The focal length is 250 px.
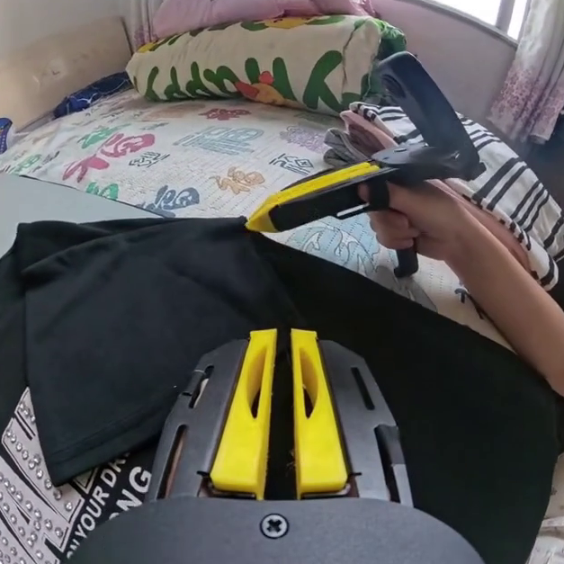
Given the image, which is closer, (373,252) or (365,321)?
(365,321)

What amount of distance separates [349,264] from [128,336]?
256 millimetres

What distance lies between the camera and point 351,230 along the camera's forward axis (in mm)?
353

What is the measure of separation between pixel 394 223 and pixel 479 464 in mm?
243

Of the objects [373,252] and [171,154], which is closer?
[373,252]

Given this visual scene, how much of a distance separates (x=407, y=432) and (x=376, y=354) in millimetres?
75

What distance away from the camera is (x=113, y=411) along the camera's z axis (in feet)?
0.519

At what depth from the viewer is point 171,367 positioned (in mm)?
185

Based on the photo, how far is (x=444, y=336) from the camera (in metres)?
0.232

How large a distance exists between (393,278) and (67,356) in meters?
0.364

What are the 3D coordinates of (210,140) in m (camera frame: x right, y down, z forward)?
(-0.163, -0.331, 0.533)

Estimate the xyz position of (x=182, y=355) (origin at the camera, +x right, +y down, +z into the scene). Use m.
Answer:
(-0.083, 0.058, 0.191)

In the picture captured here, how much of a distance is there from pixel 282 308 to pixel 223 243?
0.331 feet

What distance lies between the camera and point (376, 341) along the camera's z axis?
0.222 m

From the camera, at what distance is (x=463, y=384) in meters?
0.198

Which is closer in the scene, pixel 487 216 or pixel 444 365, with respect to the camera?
pixel 444 365

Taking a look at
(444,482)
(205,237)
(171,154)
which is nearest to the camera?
(444,482)

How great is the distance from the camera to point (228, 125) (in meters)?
0.610

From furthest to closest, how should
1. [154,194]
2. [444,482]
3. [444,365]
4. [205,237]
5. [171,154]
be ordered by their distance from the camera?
[171,154] → [154,194] → [205,237] → [444,365] → [444,482]

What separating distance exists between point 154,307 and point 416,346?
0.254 meters

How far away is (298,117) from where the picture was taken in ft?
2.265

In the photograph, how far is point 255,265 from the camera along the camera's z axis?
0.258 m

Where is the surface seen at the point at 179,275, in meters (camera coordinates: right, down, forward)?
(-0.101, -0.009, 0.240)
